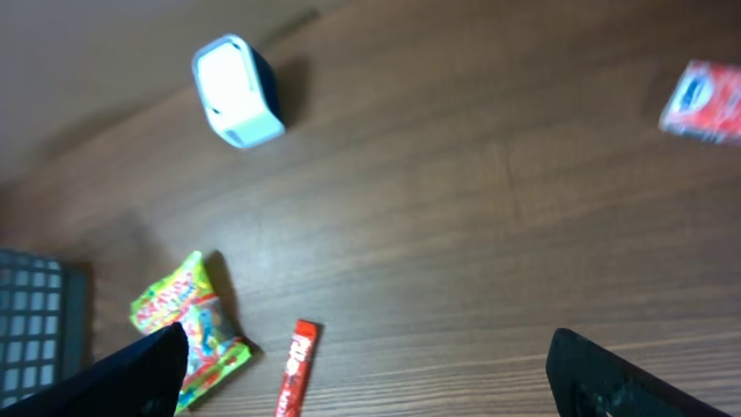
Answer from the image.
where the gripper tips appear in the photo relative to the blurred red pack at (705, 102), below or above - Below
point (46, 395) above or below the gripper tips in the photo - Below
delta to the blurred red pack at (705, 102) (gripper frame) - Right by 11.1 inches, up by 0.8 inches and forward by 9.9 inches
